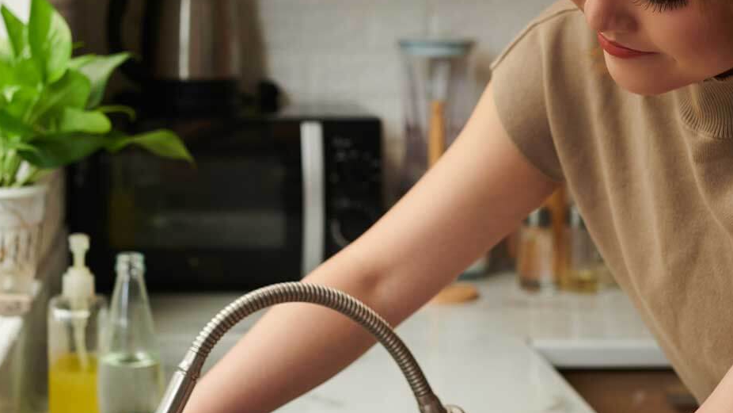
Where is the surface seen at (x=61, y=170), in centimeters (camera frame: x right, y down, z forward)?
(-50, -6, 230)

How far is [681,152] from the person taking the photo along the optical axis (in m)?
1.12

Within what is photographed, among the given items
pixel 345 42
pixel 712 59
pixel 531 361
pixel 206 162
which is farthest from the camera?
pixel 345 42

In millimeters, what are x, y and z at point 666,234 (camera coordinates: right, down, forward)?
(245, 23, 1132)

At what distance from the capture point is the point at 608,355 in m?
2.10

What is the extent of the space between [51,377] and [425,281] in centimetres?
54

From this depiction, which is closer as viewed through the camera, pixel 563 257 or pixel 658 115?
pixel 658 115

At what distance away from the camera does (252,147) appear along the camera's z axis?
2.34 m

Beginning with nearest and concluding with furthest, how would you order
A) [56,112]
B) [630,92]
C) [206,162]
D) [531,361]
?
[630,92]
[56,112]
[531,361]
[206,162]

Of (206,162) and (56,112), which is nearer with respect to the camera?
(56,112)

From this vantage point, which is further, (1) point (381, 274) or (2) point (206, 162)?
(2) point (206, 162)

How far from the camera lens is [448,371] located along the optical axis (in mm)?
1887

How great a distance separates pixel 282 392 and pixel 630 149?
0.36 meters

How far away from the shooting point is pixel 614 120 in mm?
1178

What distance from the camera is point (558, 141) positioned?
46.9 inches

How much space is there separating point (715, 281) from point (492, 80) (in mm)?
264

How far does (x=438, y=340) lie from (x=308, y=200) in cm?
40

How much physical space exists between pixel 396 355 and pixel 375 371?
969 mm

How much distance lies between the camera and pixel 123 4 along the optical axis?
250 cm

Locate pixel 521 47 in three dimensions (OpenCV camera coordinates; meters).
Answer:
(0.13, -0.14, 1.22)

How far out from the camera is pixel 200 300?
2359 mm

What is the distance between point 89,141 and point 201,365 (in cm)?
80

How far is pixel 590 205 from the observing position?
1231 millimetres
